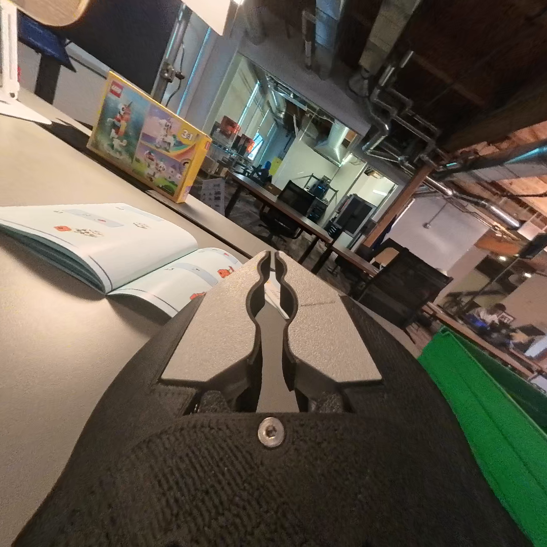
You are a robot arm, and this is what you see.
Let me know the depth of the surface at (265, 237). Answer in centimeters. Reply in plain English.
The surface at (265, 237) appears at a camera distance of 312.9 cm.

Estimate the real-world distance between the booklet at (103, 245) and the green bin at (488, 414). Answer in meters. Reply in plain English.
The booklet at (103, 245) and the green bin at (488, 414) sit about 0.380 m from each other.

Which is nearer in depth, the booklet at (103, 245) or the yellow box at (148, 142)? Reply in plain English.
The booklet at (103, 245) and the yellow box at (148, 142) differ in depth, and the closer of them is the booklet.

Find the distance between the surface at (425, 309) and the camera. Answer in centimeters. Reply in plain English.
Measured from the camera, the surface at (425, 309) is 223.7 cm away.

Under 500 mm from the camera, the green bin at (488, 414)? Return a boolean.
true

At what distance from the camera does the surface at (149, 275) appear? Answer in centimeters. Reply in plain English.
Along the camera's viewing axis, the surface at (149, 275) is 22.4 cm out.

